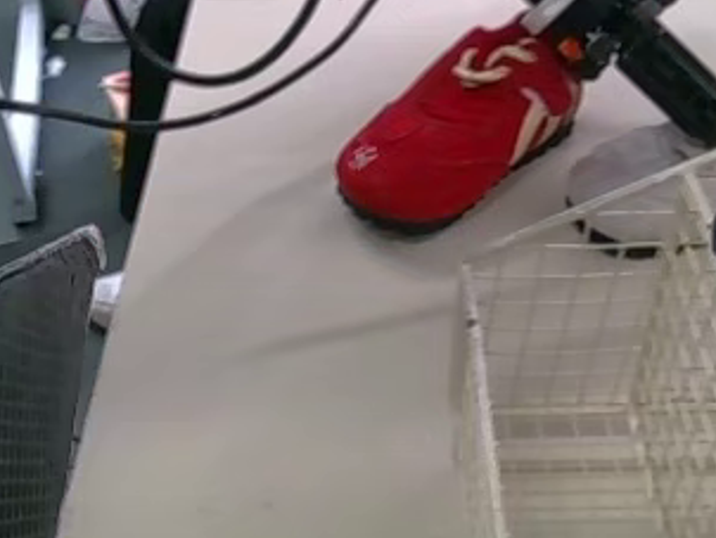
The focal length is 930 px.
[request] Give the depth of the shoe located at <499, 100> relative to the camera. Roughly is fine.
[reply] 46 cm
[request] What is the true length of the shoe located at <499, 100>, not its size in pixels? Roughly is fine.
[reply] 13 cm
